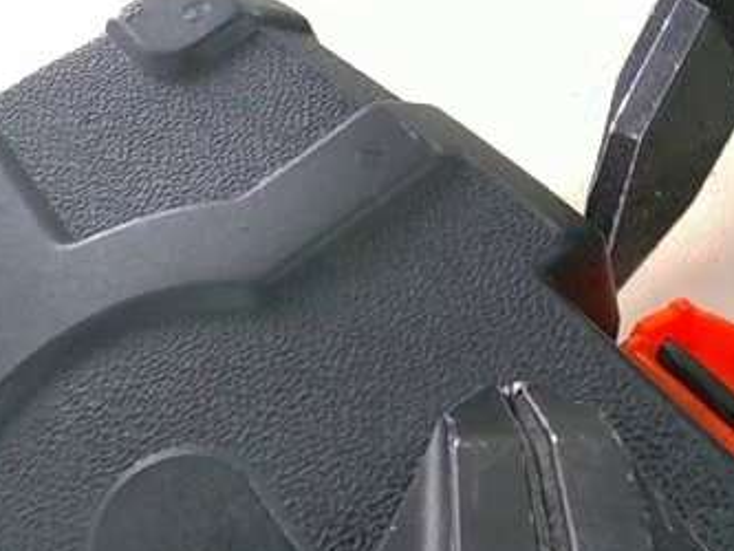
| the spot at pixel column 190, row 503 depth from viewpoint | 11.0 centimetres |
| straight-line distance the spot at pixel column 598, row 490 to the spot at pixel column 331, row 82 | 10.1 centimetres |
| the spot at pixel column 331, row 82 z distance from camera | 15.3 centimetres |
| viewer distance to the spot at pixel column 699, row 382 | 11.8 centimetres |
